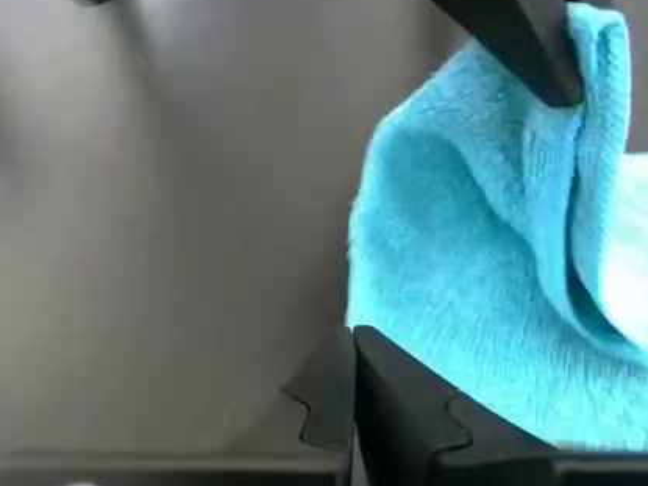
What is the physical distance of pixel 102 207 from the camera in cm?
24.6

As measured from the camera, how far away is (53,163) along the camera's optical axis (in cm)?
26.6

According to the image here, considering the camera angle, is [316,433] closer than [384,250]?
Yes

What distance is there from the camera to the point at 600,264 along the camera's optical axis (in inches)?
5.36

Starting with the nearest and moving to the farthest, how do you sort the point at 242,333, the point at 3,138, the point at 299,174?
the point at 242,333 < the point at 299,174 < the point at 3,138

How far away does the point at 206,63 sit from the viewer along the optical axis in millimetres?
293

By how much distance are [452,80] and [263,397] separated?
12.7 cm

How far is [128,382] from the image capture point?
19.7 centimetres

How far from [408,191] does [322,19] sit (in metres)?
0.18

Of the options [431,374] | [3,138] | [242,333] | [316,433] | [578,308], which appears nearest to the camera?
[316,433]

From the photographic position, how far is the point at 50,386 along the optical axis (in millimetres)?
199

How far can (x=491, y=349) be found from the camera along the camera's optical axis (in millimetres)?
162

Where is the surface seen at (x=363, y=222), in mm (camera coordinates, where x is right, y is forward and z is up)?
(13, 173, 7)

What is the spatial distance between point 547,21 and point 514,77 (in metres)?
0.02

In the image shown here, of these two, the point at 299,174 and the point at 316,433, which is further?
the point at 299,174

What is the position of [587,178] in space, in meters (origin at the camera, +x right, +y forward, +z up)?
(0.068, 0.133, 0.016)

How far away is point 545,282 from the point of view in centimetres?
15.0

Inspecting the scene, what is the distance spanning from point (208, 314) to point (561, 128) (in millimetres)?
146

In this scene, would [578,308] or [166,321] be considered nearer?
[578,308]

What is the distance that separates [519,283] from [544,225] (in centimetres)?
3.2

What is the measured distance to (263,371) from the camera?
0.633 ft

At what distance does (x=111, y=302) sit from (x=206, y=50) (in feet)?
0.54

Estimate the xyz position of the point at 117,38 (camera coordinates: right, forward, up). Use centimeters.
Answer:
(-13.2, 31.8, 13.0)
